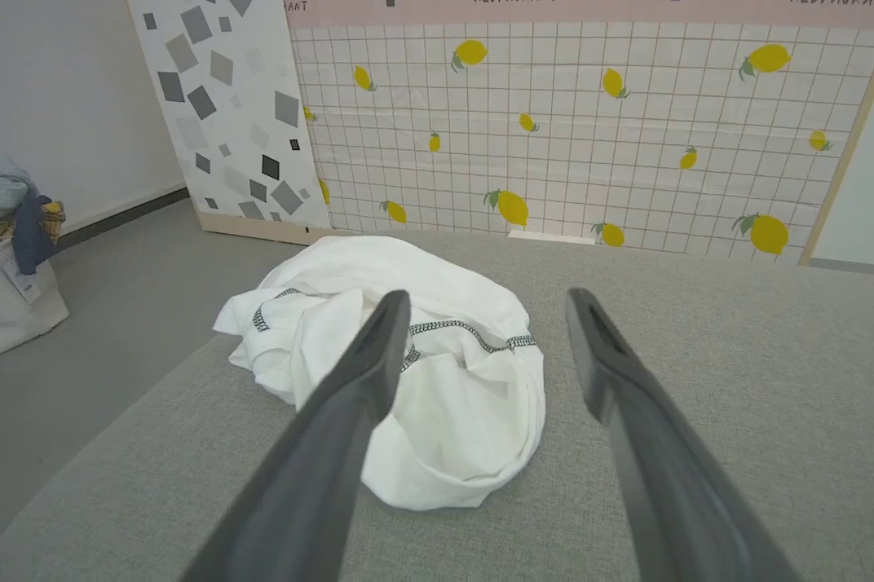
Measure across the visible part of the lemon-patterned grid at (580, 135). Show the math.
Real size ≈ 125.1 cm
Endpoints: (308, 124), (844, 147)
Apparent size = √((844 − 308)² + (147 − 124)²) = 536 px
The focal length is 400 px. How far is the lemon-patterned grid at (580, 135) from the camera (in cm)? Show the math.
Distance = focal length × real size ÷ apparent size = 400 × 125.1 ÷ 536 = 93.4 cm
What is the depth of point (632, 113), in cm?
86.5
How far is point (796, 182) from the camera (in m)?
0.83
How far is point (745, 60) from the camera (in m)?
0.76
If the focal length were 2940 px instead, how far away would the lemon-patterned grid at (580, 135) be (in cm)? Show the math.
Distance = focal length × real size ÷ apparent size = 2940 × 125.1 ÷ 536 = 686.2 cm
